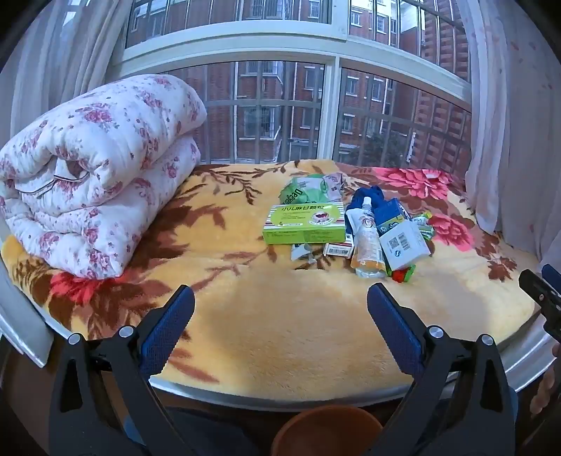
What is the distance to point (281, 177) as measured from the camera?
64.5 cm

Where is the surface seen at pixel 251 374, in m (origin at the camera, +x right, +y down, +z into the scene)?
(-0.034, 0.160, 0.195)

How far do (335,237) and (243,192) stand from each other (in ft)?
0.933

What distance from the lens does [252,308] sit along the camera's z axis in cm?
25.9

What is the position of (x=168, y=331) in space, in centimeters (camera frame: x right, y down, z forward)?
(-4.9, 4.4, 7.6)

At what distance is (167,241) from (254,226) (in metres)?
0.182

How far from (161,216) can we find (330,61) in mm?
676

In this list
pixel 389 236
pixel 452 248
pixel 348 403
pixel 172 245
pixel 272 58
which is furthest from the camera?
pixel 272 58

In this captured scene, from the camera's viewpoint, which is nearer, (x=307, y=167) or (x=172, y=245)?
(x=172, y=245)

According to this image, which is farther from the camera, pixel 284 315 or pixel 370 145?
pixel 370 145

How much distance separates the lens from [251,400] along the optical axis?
0.631 feet

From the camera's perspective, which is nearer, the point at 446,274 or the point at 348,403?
the point at 348,403

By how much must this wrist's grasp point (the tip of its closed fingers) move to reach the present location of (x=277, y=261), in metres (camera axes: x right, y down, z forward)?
(-0.008, 0.022, 0.235)

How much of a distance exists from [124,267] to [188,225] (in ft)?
0.570

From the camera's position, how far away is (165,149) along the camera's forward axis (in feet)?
1.389

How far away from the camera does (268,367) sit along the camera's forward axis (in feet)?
0.658

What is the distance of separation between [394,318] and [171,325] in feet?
0.321

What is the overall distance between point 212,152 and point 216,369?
33.44 inches

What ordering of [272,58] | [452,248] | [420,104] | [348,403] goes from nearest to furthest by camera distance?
1. [348,403]
2. [452,248]
3. [272,58]
4. [420,104]

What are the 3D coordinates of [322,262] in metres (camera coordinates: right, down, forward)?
(0.069, 0.060, 0.367)

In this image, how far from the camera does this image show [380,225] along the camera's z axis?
35.9cm

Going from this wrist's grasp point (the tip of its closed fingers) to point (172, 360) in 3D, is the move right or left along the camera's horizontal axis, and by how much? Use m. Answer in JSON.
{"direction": "left", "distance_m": 0.126}

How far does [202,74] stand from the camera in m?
0.652

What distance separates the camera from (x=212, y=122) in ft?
2.564

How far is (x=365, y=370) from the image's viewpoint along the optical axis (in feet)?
0.648

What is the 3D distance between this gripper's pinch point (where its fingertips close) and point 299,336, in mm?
137

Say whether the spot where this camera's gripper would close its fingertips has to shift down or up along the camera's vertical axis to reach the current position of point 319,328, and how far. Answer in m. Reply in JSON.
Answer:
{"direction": "down", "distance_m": 0.088}
